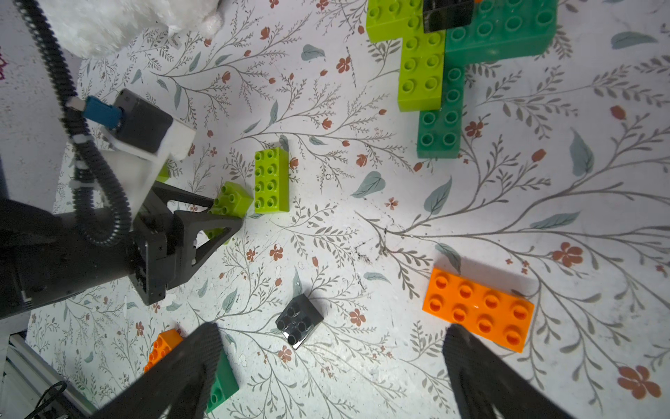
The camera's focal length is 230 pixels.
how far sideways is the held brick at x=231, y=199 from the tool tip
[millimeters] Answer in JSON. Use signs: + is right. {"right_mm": -118}
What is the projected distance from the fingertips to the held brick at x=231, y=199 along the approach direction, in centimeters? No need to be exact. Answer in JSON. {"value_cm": 18}
